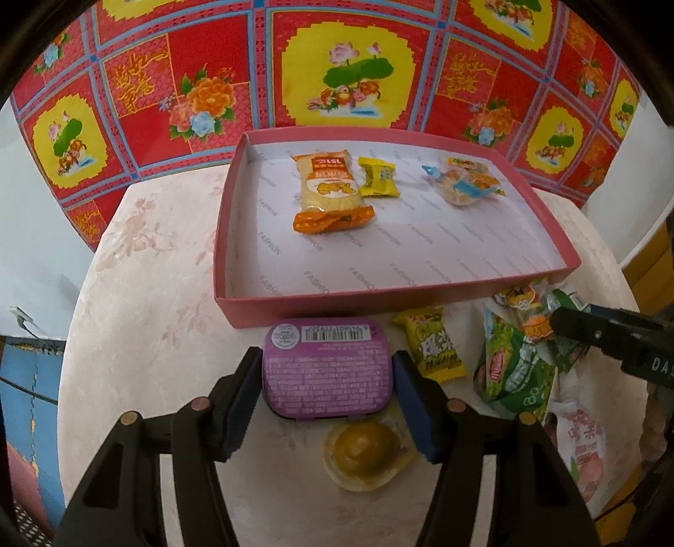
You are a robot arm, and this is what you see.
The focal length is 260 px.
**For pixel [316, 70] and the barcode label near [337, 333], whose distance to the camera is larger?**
Of the two, pixel [316, 70] and the barcode label near [337, 333], the farther is pixel [316, 70].

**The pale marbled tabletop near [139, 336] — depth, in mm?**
The camera sees the pale marbled tabletop near [139, 336] at a depth of 122 mm.

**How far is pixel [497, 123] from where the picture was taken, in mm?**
Pixel [497, 123] is at a depth of 198 mm.

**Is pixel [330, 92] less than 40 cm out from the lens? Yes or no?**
Yes.

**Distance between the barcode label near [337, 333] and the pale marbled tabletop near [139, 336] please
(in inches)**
The segment joining the barcode label near [337, 333] and the pale marbled tabletop near [139, 336] has a length of 4.6 in.

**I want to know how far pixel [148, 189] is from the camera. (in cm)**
The estimated depth of pixel [148, 189] from the camera is 19.5 cm.

